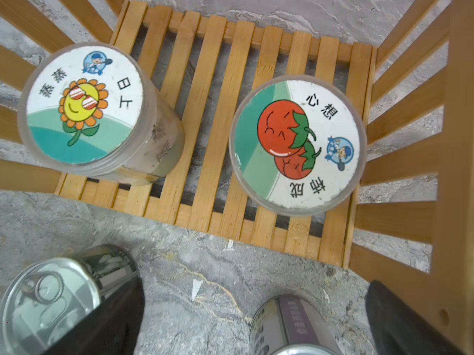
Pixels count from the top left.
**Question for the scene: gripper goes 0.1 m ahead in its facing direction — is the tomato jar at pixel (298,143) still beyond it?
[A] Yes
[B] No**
B

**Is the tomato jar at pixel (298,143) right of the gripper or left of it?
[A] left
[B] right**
B

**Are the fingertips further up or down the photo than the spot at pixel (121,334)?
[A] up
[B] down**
A

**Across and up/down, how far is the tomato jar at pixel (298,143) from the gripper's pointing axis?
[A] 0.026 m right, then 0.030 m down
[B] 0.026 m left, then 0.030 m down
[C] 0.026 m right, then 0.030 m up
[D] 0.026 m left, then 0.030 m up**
C

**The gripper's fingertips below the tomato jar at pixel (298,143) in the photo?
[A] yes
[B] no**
A

